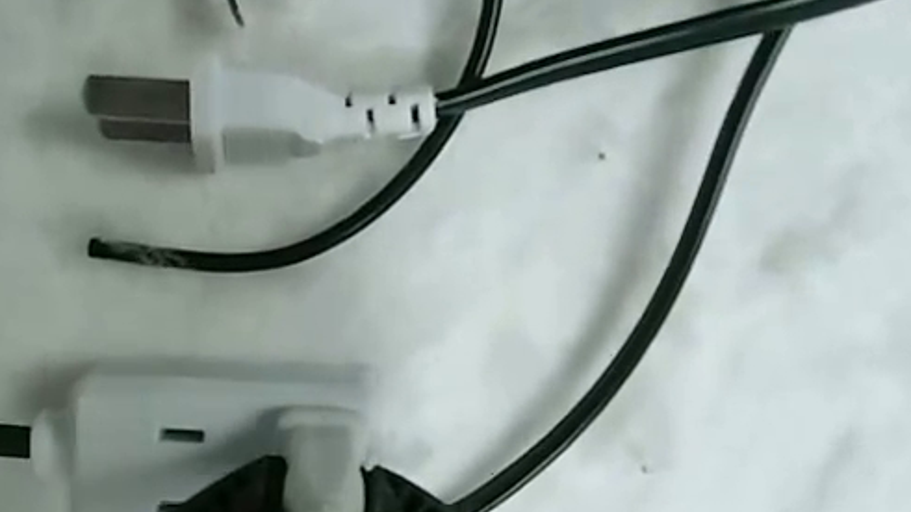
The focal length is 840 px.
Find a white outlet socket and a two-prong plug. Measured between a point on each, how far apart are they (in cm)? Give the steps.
White outlet socket: pixel (188, 444), depth: about 14.3 cm
Two-prong plug: pixel (312, 479), depth: about 12.8 cm
Difference in the image plane: about 2.2 cm
Depth difference = 14.3 - 12.8 = 1.5 cm
Total distance = sqrt(difference in the image plane^2 + depth difference^2) = sqrt(2.2^2 + 1.5^2) = 2.7 cm
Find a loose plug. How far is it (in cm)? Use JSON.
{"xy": [225, 112], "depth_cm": 12.5}
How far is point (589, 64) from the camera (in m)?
0.136
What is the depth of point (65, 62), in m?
0.142
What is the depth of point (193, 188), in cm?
14.5
